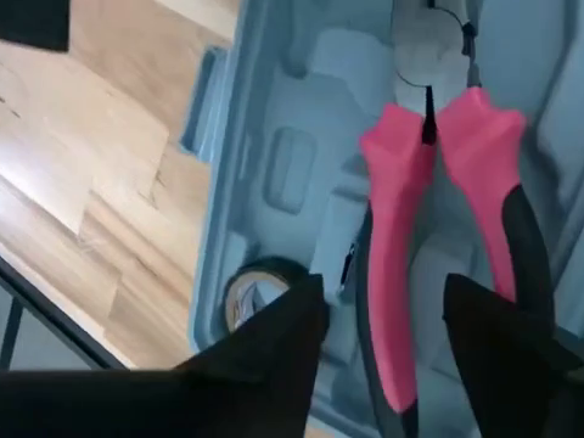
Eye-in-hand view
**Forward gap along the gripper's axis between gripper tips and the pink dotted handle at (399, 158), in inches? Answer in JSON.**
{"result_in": 0.4}

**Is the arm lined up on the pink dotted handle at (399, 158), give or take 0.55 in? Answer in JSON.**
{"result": false}

